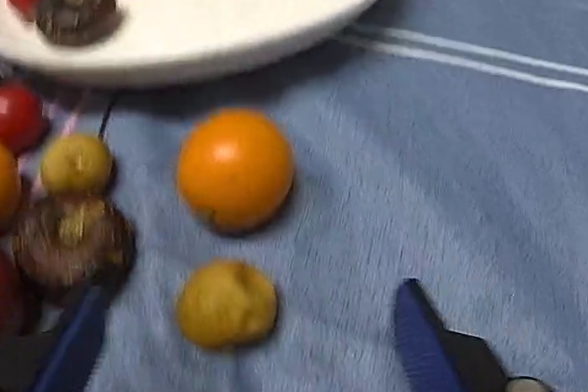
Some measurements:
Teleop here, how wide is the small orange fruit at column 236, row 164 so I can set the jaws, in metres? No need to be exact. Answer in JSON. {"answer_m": 0.04}
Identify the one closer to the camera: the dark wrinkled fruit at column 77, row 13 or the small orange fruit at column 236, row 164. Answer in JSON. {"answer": "small orange fruit"}
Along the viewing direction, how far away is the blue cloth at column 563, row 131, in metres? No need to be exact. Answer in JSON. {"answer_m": 0.19}
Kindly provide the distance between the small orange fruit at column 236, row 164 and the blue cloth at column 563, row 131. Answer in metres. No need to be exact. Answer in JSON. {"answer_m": 0.14}
